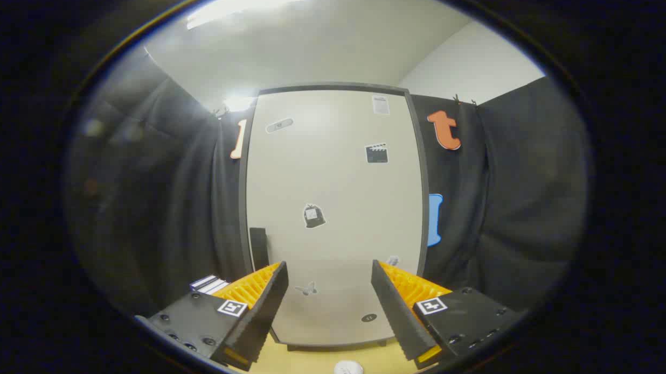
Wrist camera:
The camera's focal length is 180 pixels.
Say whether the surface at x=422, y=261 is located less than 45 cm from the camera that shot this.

Yep

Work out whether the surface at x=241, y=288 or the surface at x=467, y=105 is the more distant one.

surface at x=467, y=105

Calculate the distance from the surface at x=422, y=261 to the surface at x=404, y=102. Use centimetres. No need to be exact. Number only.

40

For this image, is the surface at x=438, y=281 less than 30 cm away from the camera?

Nope

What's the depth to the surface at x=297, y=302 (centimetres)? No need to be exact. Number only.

28

